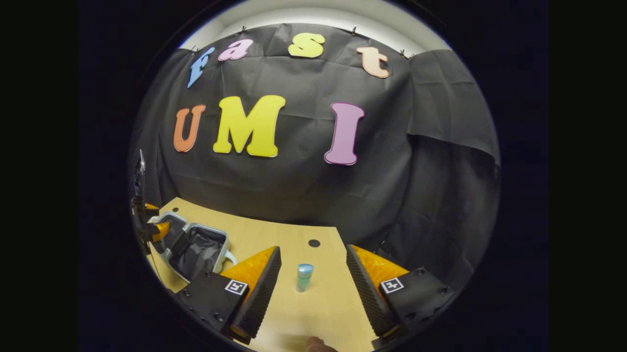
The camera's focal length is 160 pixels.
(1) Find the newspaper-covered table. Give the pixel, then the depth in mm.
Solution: There isn't a newspaper-covered table in this view.
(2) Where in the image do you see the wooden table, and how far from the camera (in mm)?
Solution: 313,303, 382 mm
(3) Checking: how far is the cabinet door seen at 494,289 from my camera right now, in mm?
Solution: I don't see any cabinet door in this image.
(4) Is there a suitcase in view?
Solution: yes
